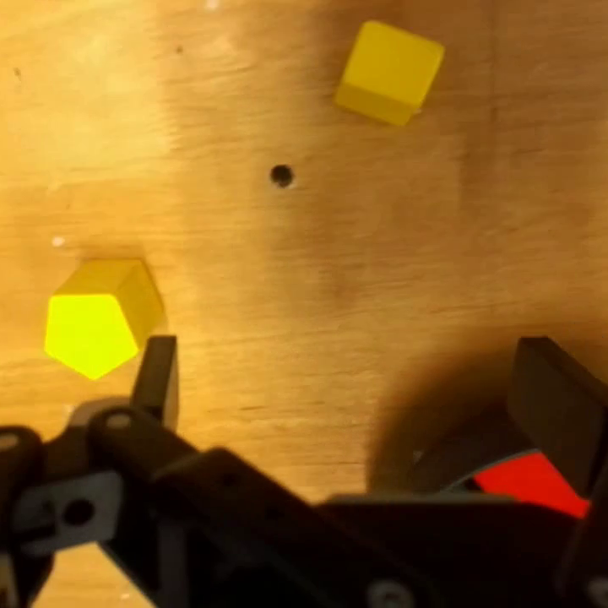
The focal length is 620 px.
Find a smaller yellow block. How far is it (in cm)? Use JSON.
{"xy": [392, 73], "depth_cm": 20.7}
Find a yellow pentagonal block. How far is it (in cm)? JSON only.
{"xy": [103, 321], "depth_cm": 23.7}
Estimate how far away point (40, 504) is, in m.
0.108
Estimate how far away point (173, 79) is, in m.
0.237
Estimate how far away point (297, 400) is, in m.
0.288
